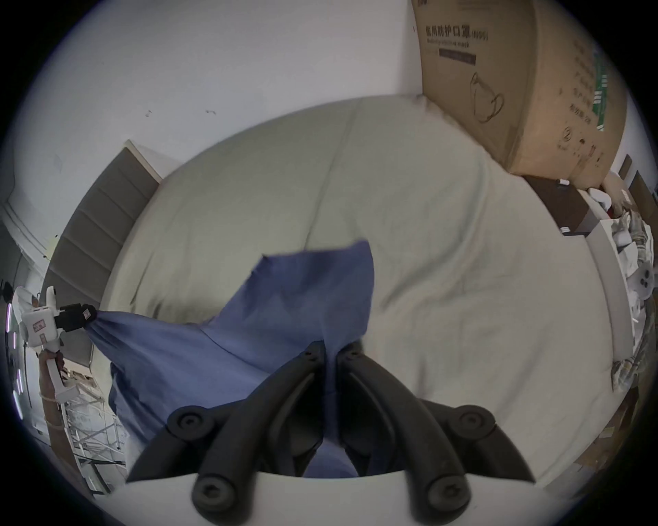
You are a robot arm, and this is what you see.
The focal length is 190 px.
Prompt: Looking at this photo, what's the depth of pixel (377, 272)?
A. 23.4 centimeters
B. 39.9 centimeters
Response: A

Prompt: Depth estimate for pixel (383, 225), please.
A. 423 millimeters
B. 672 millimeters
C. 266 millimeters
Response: C

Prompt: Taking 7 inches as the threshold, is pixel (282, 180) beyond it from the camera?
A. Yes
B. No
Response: A

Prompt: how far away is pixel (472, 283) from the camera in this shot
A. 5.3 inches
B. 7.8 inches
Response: B

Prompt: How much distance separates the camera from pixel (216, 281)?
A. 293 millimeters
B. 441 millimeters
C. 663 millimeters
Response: A

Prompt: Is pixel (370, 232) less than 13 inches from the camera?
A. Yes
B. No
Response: A

